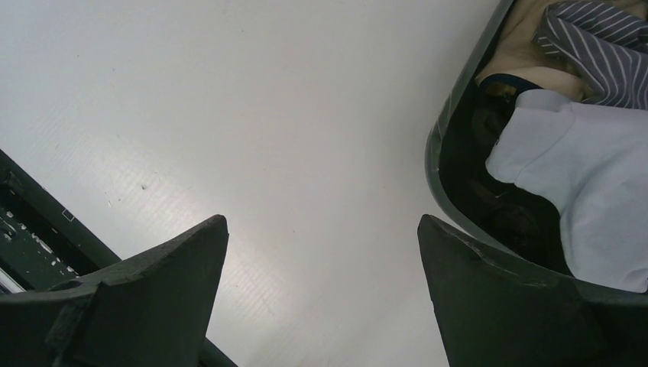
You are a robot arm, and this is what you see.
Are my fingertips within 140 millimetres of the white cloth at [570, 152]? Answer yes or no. No.
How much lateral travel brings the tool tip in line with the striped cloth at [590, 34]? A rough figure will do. Right 197 millimetres.
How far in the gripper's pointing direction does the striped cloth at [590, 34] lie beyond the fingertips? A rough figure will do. 156 millimetres.
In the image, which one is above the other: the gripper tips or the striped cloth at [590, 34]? The striped cloth at [590, 34].
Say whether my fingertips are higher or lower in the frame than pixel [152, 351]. Higher.
